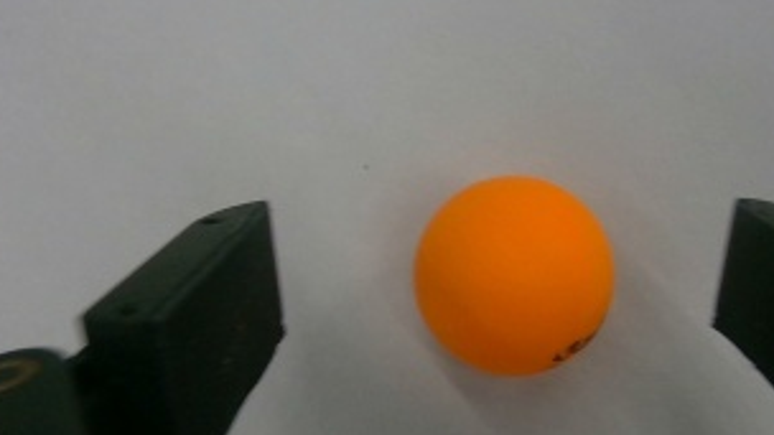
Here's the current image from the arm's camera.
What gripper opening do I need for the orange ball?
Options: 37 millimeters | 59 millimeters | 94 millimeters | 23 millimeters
37 millimeters
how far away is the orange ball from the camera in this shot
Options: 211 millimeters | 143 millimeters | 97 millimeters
97 millimeters
